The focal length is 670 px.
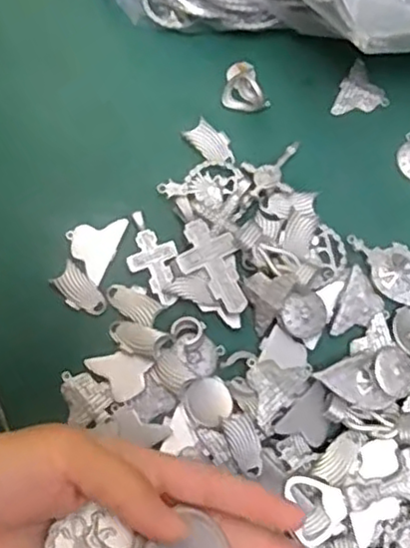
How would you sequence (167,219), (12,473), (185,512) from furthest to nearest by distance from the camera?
(167,219) → (185,512) → (12,473)

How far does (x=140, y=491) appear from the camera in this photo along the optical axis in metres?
0.254

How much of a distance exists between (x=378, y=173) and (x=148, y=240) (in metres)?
0.129

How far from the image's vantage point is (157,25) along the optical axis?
36.3 cm

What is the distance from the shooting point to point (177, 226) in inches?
13.59

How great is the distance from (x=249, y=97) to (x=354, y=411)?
0.170 meters

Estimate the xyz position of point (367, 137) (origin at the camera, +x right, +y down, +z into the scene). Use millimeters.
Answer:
(88, -74, 368)

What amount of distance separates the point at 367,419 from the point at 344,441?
0.63 inches

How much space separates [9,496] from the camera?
0.813ft

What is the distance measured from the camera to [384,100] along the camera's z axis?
370 mm

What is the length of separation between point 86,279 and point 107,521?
0.392 ft

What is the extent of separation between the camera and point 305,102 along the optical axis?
36.7cm

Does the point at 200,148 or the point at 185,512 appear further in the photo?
the point at 200,148

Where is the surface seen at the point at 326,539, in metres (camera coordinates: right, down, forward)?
(0.054, 0.118, 0.312)

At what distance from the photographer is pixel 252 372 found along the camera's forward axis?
33.1 cm

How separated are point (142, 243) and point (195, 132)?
66 millimetres

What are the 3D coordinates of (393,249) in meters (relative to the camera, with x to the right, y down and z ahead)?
(0.097, -0.013, 0.354)

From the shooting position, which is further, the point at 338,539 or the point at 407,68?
the point at 407,68

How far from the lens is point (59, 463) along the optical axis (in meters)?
0.252

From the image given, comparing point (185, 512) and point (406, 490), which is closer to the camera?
point (185, 512)

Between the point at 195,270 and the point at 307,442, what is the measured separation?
99 millimetres

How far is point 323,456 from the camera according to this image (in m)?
0.326

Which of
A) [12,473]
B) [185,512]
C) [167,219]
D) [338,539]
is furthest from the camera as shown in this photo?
[167,219]
